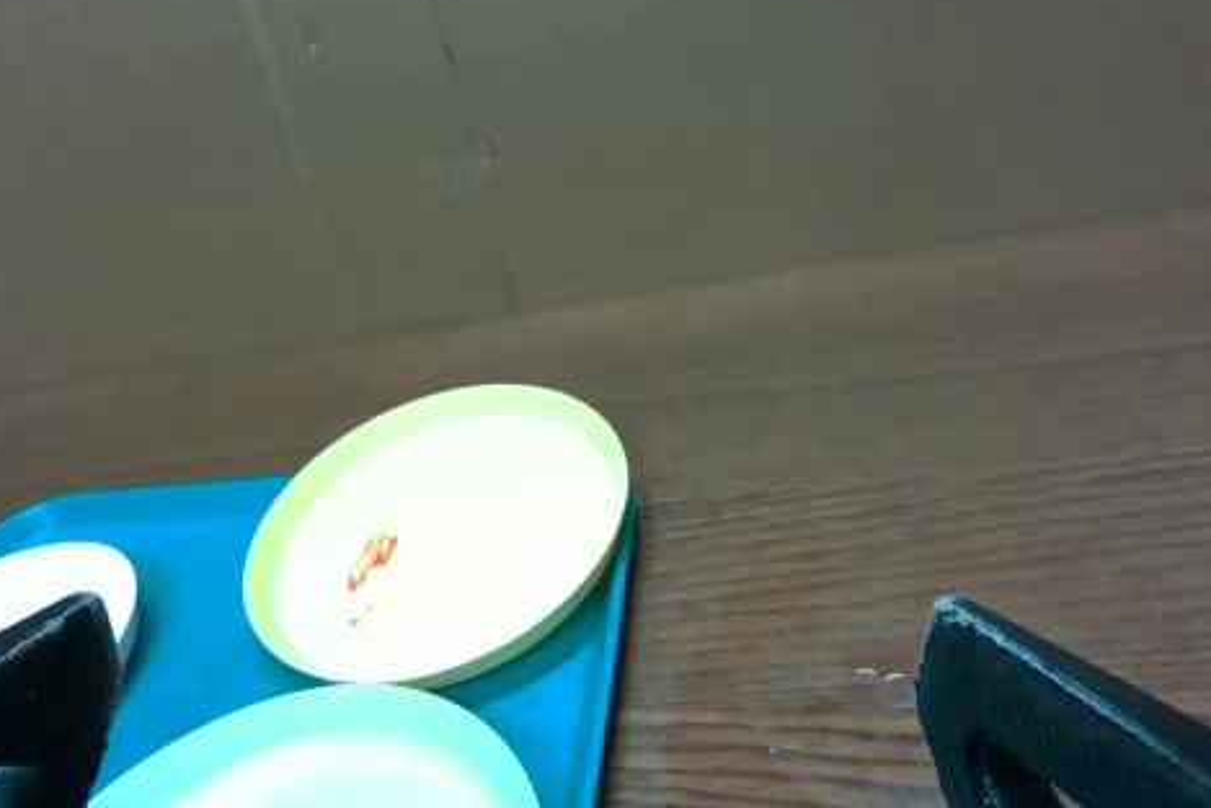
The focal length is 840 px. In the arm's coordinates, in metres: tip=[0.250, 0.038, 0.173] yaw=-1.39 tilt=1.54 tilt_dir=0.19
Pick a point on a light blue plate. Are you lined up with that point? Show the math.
Light blue plate: at (329, 752)
Where the gripper would land if it went straight down: below the image
Offset right in the image ~ -0.114 m
Offset up in the image ~ 0.137 m
Image right, in the arm's axes = (cos(yaw), sin(yaw)) = (cos(-1.39), sin(-1.39)) = (0.180, -0.984)
Image up, in the arm's axes = (-sin(yaw), cos(yaw)) = (0.984, 0.180)
Move = offset right * image right + offset up * image up = -0.114 * (0.180, -0.984) + 0.137 * (0.984, 0.180) = (0.114, 0.137) m
New position = tip + move = (0.250, 0.038) + (0.114, 0.137) = (0.364, 0.175) m
Length of the move = sqrt(0.114**2 + 0.137**2) = 0.178 m
Lined up (within 0.02 m)? 0.178 >= 0.02, so no
